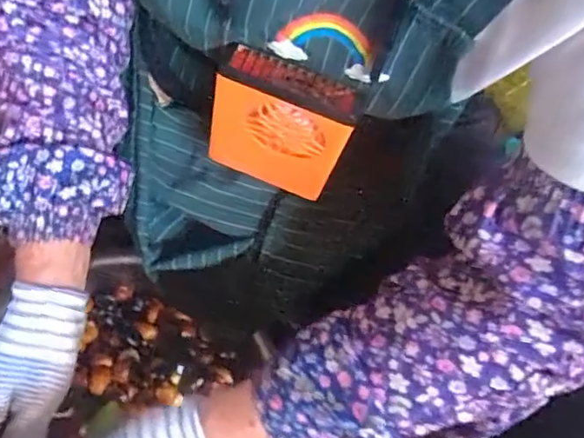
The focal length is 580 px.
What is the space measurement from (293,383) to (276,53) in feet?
0.631

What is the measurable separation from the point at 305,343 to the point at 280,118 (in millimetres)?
140

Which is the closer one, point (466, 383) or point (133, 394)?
point (466, 383)

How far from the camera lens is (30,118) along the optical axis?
37.4 cm

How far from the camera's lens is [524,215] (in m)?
0.292

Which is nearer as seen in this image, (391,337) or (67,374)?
(391,337)

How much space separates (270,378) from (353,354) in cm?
5.6

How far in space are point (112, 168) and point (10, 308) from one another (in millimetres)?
116

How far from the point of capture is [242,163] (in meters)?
0.416

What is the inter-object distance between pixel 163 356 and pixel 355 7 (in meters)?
0.476

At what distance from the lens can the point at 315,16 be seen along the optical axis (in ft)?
0.970

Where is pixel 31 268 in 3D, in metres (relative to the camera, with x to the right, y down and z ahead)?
(-0.173, 0.033, 0.372)

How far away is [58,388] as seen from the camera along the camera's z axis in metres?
0.365

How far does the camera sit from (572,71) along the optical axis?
0.832 feet

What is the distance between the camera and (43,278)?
37.1 cm

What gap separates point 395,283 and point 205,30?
18.7cm

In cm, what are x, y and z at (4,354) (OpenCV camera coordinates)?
(-18.4, 8.6, 35.9)

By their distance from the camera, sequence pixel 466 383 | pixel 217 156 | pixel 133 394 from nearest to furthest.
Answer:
1. pixel 466 383
2. pixel 217 156
3. pixel 133 394

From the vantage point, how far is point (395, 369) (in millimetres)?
327

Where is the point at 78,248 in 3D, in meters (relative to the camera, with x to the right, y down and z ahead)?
(-0.149, 0.020, 0.393)

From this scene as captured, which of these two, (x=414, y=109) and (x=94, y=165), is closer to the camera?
(x=414, y=109)

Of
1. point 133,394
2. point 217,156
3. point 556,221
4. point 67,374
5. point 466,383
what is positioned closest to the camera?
point 556,221

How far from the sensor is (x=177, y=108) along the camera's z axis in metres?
0.445
